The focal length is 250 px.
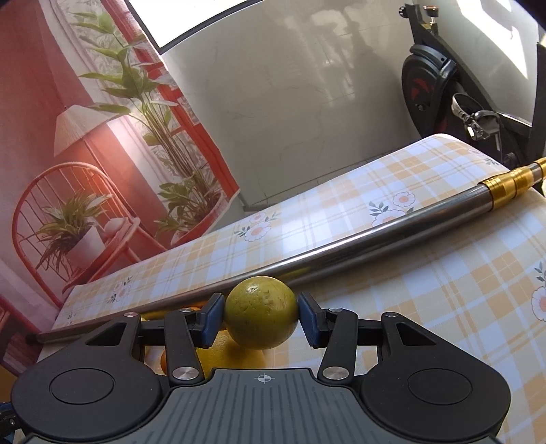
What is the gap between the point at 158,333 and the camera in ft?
0.286

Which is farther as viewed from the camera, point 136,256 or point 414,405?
point 136,256

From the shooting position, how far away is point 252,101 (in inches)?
42.78

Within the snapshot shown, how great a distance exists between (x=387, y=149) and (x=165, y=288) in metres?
1.318

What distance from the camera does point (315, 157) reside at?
4.112 ft

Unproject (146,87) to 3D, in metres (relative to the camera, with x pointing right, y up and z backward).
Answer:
(-0.452, 0.595, -0.798)

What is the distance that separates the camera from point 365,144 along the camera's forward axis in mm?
1200

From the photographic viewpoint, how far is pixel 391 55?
0.892 metres

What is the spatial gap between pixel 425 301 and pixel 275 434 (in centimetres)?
16.4

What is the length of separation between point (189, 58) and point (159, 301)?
116.7 centimetres

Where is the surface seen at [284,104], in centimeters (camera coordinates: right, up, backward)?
(10.8, 64.2, -109.3)

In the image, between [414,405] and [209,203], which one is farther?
[209,203]

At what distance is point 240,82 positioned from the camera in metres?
1.030

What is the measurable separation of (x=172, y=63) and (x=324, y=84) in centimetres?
73.1

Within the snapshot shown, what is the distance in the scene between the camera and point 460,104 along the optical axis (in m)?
0.393

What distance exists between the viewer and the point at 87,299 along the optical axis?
0.452 m

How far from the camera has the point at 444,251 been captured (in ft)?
0.557

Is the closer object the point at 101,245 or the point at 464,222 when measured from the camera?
the point at 464,222

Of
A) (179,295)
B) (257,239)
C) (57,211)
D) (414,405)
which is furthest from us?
(57,211)

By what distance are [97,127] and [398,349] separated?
949mm

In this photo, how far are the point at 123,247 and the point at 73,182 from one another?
283 mm

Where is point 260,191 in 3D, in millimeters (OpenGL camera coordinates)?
(-7, 259, -1350)

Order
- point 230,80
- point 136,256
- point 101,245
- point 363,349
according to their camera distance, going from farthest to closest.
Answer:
point 230,80 > point 136,256 > point 101,245 > point 363,349
